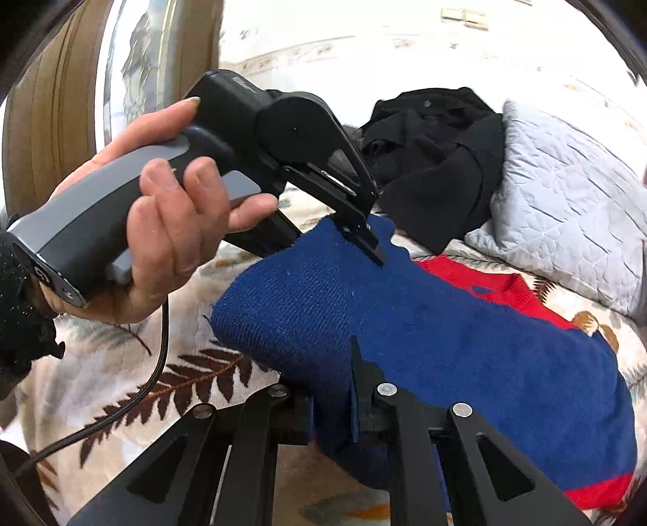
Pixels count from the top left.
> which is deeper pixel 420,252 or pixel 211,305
Pixel 420,252.
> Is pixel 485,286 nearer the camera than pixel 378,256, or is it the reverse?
It's pixel 378,256.
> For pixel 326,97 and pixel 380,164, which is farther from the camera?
It's pixel 326,97.
